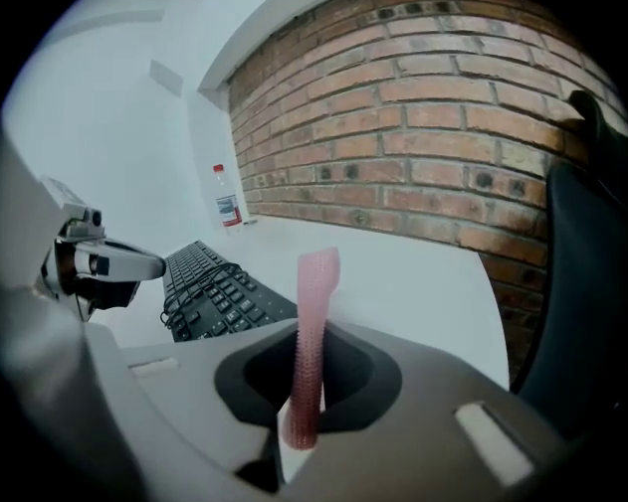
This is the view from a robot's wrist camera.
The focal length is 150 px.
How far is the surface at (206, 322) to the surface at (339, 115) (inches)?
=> Roughly 18.6 inches.
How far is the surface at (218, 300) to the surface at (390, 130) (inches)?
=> Roughly 16.9 inches.
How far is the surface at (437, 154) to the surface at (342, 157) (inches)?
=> Roughly 8.5 inches.
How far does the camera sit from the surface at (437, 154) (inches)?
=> Roughly 8.3 inches.
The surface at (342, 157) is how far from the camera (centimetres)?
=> Roughly 33.7 centimetres.
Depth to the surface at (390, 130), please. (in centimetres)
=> Roughly 24.3 centimetres.
